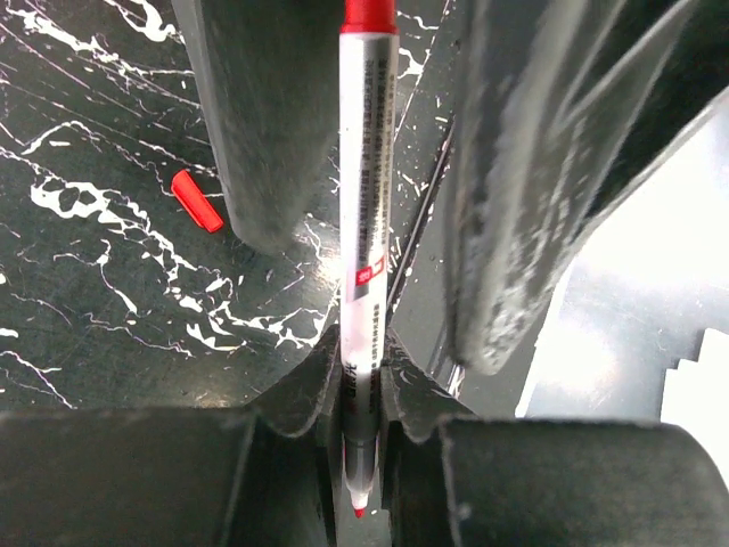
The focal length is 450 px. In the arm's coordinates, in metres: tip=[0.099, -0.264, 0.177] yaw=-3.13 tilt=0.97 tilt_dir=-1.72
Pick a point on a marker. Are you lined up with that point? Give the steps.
Marker: pixel (368, 39)
Going straight down, the gripper lands at: (360, 335)
Gap right in the image ≈ -0.017 m
Gap up in the image ≈ 0.054 m
Image right, in the arm's axes = (cos(yaw), sin(yaw)) = (cos(-3.13), sin(-3.13)) = (-1.000, -0.012)
Image up, in the arm's axes = (-sin(yaw), cos(yaw)) = (0.012, -1.000)
Move = gap right × image right + gap up × image up = -0.017 × (-1.000, -0.012) + 0.054 × (0.012, -1.000) = (0.018, -0.054) m
New position = tip + move = (0.099, -0.264) + (0.018, -0.054) = (0.117, -0.318) m
Distance to move = √(0.018² + (-0.054)²) = 0.057 m
Lined up (within 0.02 m)? 0.057 ≥ 0.02, so no
